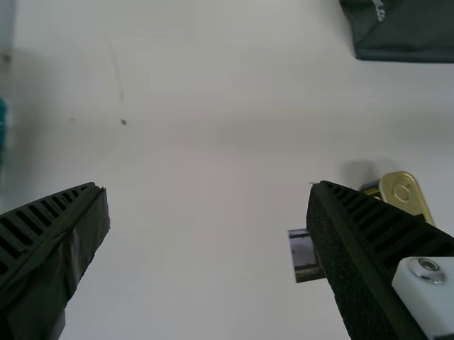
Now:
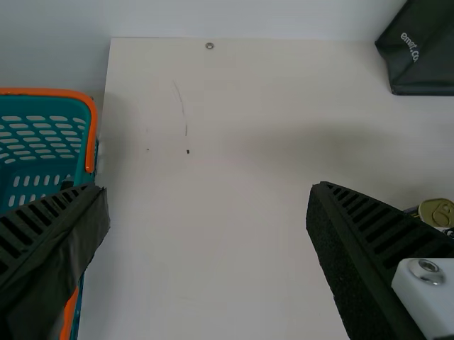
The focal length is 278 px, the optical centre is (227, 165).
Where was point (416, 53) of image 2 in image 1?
[382, 12]
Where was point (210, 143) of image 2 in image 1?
[151, 112]
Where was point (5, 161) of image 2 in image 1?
out of view
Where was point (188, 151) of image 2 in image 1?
[124, 123]
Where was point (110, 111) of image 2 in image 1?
[21, 72]
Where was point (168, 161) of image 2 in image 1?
[99, 134]
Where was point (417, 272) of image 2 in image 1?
on the gripper
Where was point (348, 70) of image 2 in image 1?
[310, 31]
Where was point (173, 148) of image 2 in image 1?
[105, 118]
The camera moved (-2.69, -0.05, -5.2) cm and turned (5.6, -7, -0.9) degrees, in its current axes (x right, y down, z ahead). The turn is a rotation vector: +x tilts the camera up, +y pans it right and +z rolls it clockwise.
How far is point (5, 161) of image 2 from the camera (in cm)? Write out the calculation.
Same point in image 1: out of view, so can't triangulate
Depth by eye ≈ 49.1 cm
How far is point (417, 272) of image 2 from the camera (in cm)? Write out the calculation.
Same point in image 1: it moves with the camera, so can't triangulate
Depth by eye ≈ 6.3 cm
